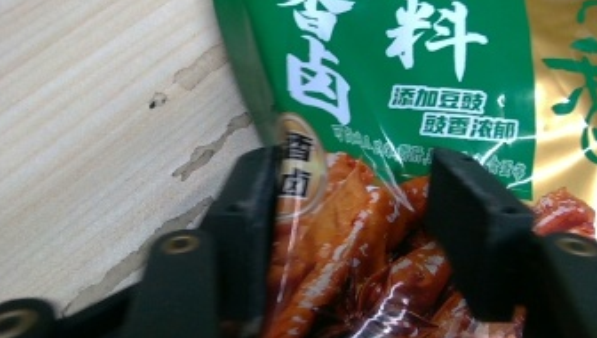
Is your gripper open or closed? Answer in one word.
Open
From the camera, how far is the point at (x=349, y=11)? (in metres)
0.104 m
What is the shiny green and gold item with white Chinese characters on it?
A packaged food bag
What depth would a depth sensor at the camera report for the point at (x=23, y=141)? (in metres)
0.123 m
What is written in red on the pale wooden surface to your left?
Nothing is written on the pale wooden surface; it only has wood grain and some dark, worn marks.
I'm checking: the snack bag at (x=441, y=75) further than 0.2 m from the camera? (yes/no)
no
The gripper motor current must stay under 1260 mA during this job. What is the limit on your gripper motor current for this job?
The gripper motor current must stay under 1260 mA.
